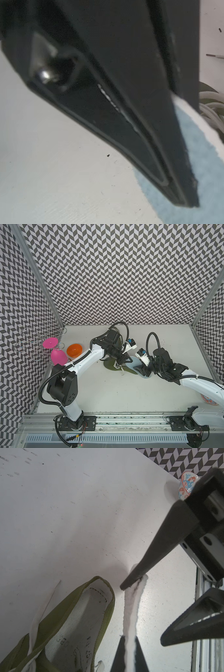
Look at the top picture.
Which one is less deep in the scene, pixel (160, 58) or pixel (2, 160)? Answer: Pixel (160, 58)
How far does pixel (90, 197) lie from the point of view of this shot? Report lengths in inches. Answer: 11.3in
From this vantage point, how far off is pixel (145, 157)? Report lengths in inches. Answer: 3.1in
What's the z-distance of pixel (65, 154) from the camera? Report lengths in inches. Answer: 13.4in
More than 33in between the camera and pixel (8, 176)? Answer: No
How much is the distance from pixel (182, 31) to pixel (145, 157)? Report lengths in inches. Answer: 1.7in
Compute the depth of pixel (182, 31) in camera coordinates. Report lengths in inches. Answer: 2.8in
